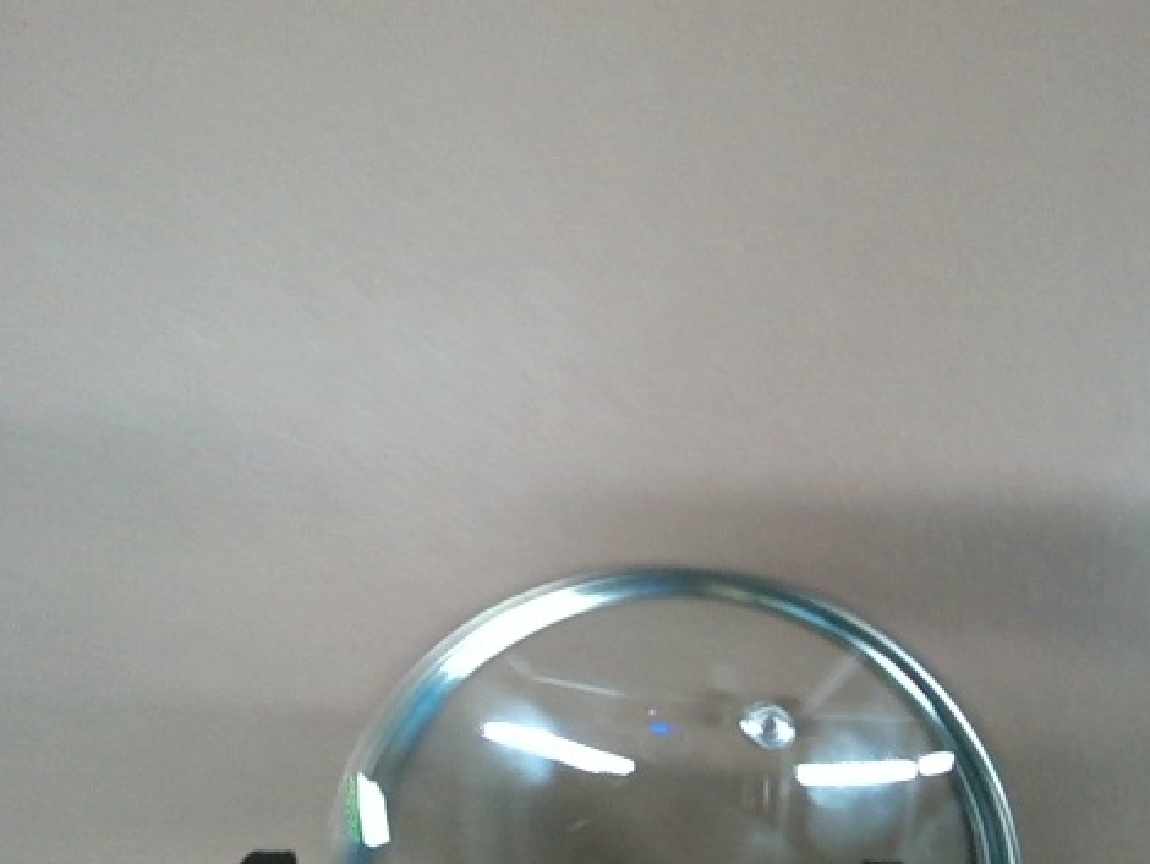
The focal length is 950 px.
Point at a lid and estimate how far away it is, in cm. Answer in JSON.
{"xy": [617, 801], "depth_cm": 24.7}
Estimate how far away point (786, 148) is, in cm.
23.1
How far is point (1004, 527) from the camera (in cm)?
23.8
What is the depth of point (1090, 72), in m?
0.227
